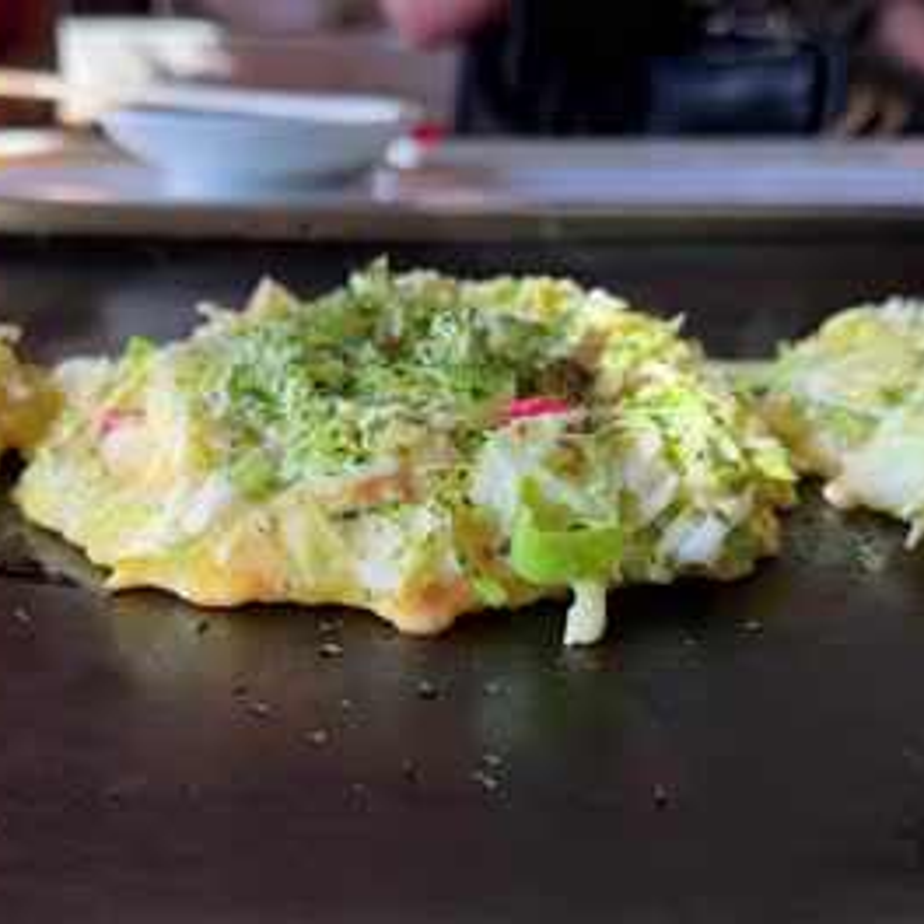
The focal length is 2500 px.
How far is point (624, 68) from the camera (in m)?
1.622
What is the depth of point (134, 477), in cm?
90.2
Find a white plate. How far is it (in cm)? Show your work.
Pixel: (260, 141)
Edge pixels: (120, 145), (411, 124)
Apparent size = sqrt((411 - 120)^2 + (145 - 124)^2) = 292 px
Physical size ≈ 14.0 cm
Distance = focal length * physical size / apparent size = 2500 * 14.0 / 292 = 119.9 cm
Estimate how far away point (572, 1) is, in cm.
158.2
